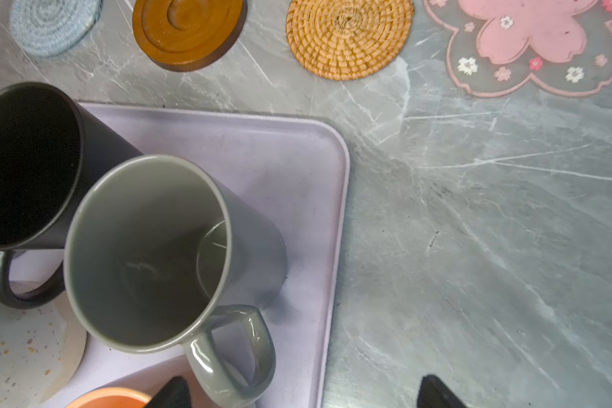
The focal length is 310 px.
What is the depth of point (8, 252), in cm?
17.1
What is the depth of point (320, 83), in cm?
26.2
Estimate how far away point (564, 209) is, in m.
0.215
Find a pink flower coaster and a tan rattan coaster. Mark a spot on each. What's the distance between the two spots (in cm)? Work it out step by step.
Pink flower coaster: at (528, 9), depth ≈ 24.3 cm
Tan rattan coaster: at (351, 8), depth ≈ 26.5 cm
Difference in the image plane ≈ 13.7 cm
Depth difference = 26.5 - 24.3 = 2.2 cm
Straight-line distance = sqrt(difference in the image plane^2 + depth difference^2) = sqrt(13.7^2 + 2.2^2) = 13.9 cm
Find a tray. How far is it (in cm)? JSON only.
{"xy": [281, 160], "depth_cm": 25.2}
